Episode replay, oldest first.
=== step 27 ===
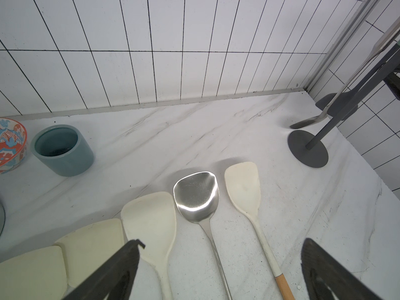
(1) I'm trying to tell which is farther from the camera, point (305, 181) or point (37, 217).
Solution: Point (305, 181).
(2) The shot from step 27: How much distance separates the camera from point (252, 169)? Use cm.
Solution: Approx. 40.3 cm.
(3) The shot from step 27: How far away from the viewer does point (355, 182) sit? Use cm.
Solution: Approx. 47.7 cm.
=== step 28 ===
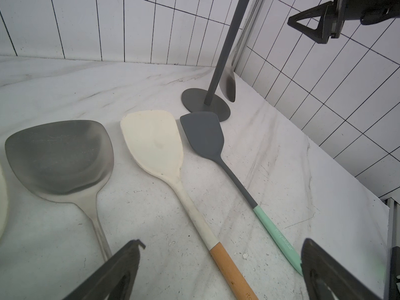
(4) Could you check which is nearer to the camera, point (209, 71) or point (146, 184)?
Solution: Point (146, 184).
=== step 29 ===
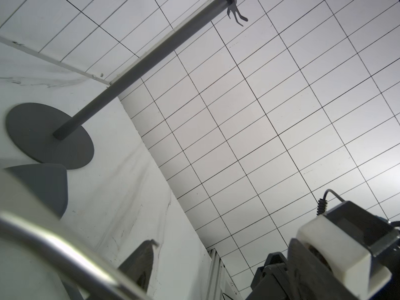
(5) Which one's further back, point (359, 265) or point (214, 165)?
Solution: Point (214, 165).
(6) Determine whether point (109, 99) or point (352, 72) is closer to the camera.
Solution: Point (109, 99).
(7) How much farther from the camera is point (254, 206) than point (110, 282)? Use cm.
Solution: Approx. 55.8 cm.
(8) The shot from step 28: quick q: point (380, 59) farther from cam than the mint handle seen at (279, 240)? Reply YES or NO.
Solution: YES.
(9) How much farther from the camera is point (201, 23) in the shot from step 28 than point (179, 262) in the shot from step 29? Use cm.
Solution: 10.7 cm.
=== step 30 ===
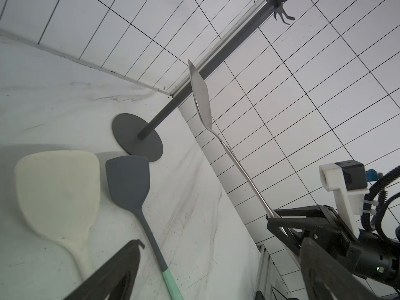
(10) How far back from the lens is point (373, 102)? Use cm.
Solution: Approx. 47.3 cm.
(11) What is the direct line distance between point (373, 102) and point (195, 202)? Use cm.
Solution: Approx. 60.9 cm.
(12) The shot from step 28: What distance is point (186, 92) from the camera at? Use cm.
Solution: Approx. 46.1 cm.
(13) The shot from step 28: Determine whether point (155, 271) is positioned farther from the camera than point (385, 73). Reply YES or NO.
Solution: NO.
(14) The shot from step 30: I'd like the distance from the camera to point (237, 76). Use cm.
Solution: Approx. 66.7 cm.
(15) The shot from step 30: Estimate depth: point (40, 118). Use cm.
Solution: Approx. 29.4 cm.
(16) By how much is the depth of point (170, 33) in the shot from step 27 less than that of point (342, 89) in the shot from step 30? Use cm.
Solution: 9.5 cm.
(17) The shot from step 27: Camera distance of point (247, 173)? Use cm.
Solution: Approx. 39.8 cm.
